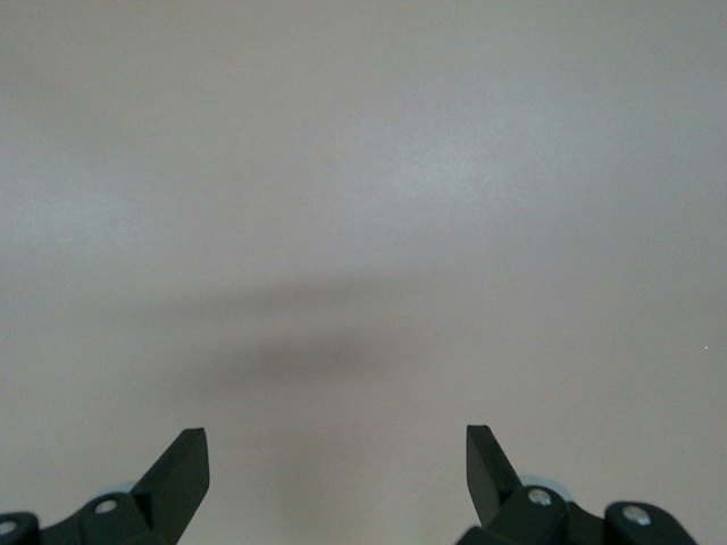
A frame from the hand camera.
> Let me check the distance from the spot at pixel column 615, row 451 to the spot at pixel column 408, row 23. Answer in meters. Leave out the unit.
0.611
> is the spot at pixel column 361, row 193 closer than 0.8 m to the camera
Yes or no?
Yes.
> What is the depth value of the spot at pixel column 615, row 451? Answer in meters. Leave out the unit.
0.581
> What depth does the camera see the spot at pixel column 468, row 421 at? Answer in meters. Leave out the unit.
0.587
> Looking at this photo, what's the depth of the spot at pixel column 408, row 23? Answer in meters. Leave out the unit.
0.526
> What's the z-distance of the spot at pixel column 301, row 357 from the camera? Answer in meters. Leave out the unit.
0.588
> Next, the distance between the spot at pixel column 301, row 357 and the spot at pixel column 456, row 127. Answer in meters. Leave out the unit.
0.355
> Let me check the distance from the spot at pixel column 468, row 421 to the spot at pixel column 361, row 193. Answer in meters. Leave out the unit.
0.333
